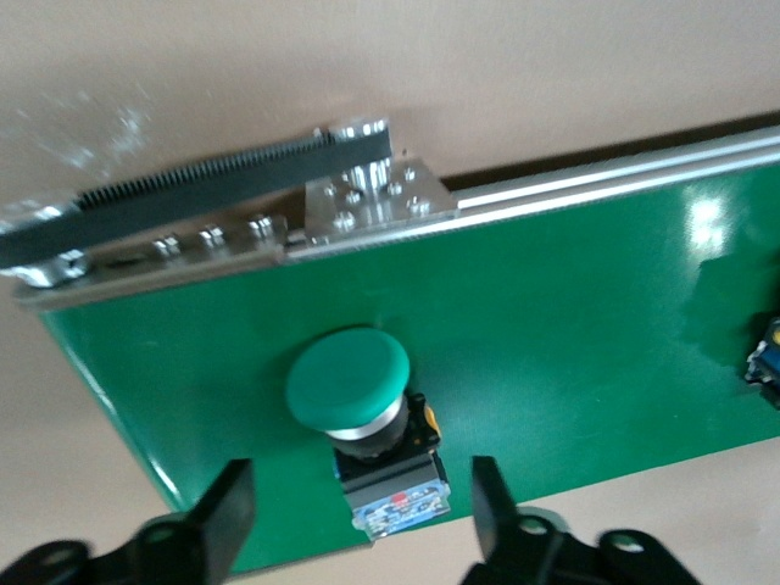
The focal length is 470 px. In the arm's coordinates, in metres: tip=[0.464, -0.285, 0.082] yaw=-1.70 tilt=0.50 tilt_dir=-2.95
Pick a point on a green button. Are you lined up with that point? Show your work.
Green button: at (350, 374)
Spot straight below the gripper: (364, 476)
Error right in the picture ≈ -0.001 m
Error up in the picture ≈ 0.033 m
Picture right, in the arm's axes = (cos(yaw), sin(yaw)) = (cos(-1.70), sin(-1.70)) = (-0.129, -0.992)
Picture up, in the arm's axes = (-sin(yaw), cos(yaw)) = (0.992, -0.129)
Move = error right × picture right + error up × picture up = -0.001 × (-0.129, -0.992) + 0.033 × (0.992, -0.129) = (0.033, -0.003) m
Goal = tip + move = (0.464, -0.285) + (0.033, -0.003) = (0.497, -0.288) m
Distance to move = √(0.033² + (-0.003)²) = 0.033 m
Lined up (within 0.02 m)? 0.033 ≥ 0.02, so no
